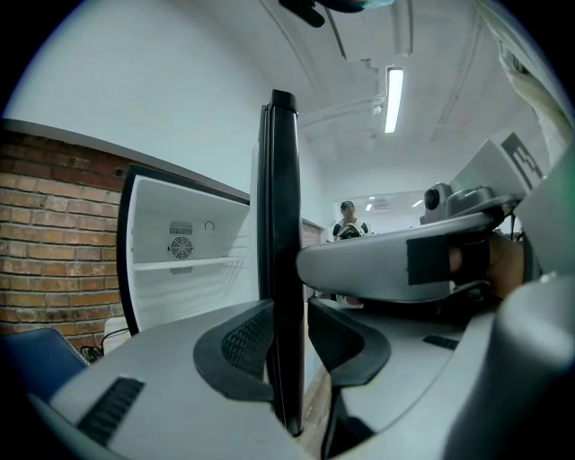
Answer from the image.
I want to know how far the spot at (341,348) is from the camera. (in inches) 2.4
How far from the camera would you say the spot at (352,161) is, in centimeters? 282.1
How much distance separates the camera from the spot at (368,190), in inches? 108.0
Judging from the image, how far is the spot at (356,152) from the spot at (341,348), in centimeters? 351.7
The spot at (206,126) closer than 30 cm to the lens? no
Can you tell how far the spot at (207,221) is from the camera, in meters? 0.545
